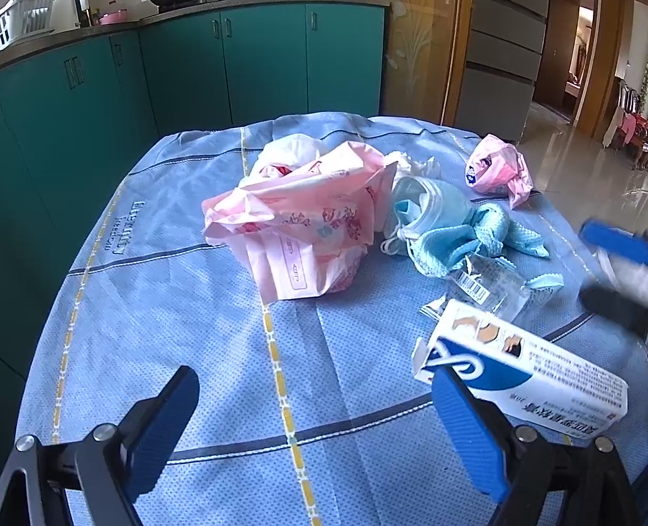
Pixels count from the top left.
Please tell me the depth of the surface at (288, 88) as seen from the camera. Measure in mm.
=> 1479 millimetres
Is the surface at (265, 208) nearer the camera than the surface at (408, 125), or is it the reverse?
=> the surface at (265, 208)
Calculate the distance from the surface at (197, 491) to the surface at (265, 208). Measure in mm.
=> 149 millimetres
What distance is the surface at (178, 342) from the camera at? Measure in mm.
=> 179 millimetres
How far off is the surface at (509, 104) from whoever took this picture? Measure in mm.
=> 1564 millimetres
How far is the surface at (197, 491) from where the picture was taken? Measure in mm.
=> 115 millimetres
